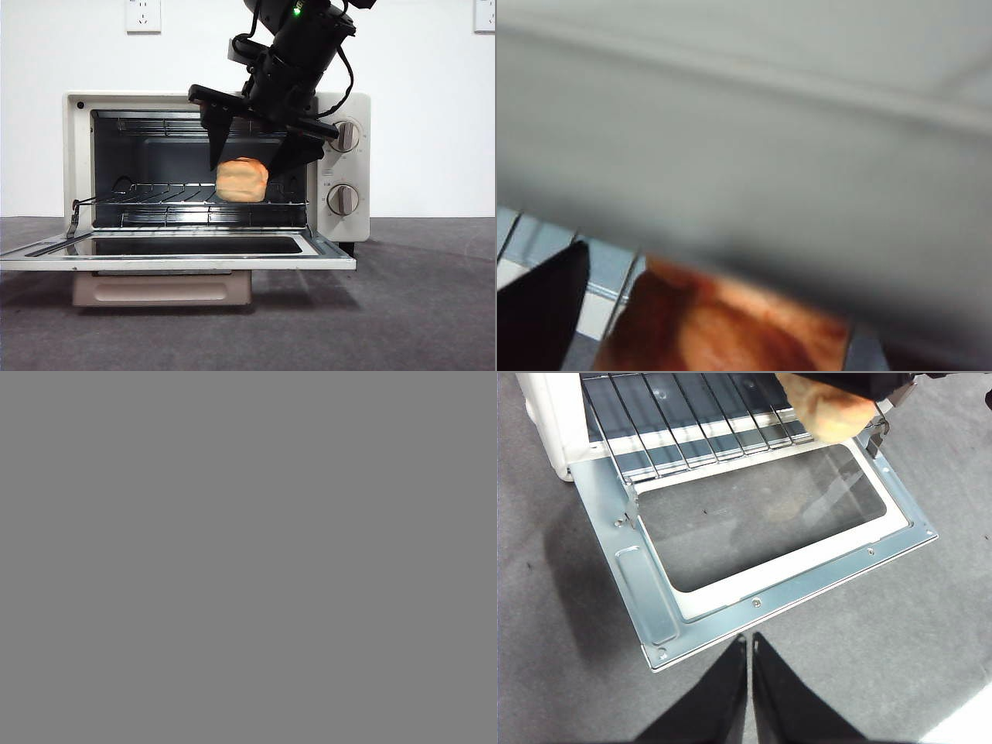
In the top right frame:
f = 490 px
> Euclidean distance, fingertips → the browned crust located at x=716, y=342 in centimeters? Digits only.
2.9
